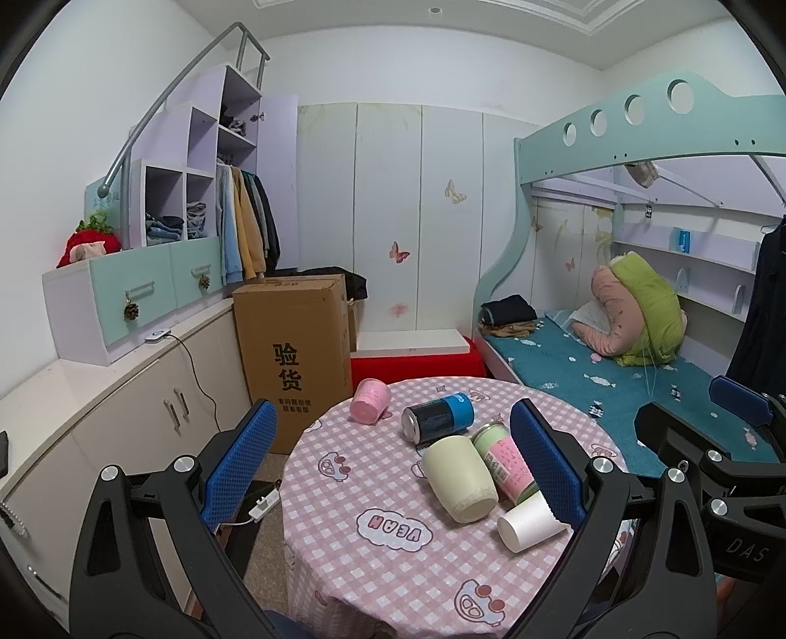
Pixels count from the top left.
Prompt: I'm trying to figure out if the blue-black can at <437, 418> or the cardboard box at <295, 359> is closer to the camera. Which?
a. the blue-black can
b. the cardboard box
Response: a.

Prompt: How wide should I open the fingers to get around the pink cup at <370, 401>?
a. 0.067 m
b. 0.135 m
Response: a.

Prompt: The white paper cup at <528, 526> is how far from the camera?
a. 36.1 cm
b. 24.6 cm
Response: b.

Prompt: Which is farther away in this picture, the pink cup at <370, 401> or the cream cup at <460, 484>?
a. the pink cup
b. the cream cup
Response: a.

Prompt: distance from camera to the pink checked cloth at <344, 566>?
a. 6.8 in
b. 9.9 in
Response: b.

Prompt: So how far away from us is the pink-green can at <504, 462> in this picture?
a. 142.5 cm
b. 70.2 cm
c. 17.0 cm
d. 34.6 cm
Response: d.

